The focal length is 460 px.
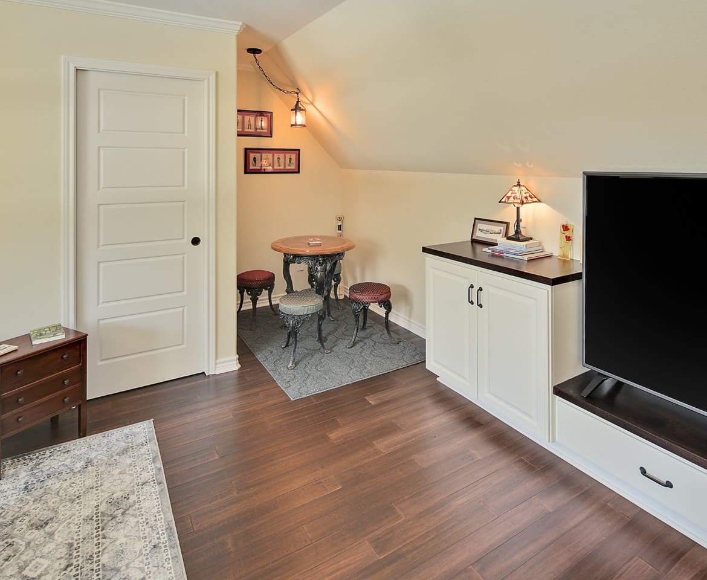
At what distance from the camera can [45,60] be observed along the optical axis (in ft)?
8.44

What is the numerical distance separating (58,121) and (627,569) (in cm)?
347

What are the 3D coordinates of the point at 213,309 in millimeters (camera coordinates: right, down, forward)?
(-993, 135, 3279)

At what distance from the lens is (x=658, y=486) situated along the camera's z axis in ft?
6.32

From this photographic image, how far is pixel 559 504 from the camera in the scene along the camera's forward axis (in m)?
2.05

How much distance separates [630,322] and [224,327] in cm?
253

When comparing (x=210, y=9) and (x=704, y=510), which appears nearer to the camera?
(x=704, y=510)

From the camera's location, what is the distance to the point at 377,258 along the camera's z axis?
15.7ft

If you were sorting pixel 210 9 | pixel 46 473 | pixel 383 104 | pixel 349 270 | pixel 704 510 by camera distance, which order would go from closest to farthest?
pixel 704 510
pixel 46 473
pixel 210 9
pixel 383 104
pixel 349 270

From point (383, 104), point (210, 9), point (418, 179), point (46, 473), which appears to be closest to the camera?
point (46, 473)

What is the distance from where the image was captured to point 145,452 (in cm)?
243

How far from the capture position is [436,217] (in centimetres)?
388

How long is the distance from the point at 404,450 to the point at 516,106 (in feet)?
6.29

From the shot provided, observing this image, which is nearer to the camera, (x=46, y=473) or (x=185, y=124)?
(x=46, y=473)

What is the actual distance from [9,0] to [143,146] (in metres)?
0.92

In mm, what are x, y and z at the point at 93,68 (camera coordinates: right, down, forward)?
(-1508, -1283, 2688)

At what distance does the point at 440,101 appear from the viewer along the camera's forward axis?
9.33 ft

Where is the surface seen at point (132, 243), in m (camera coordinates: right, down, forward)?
(-1.42, -0.30, 2.98)

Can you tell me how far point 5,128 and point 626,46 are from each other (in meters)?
3.02

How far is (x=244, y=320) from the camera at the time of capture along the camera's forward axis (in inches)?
179

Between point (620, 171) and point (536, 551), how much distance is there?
1.70m

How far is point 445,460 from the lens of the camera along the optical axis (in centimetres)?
237

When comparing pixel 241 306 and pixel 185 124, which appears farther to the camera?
pixel 241 306
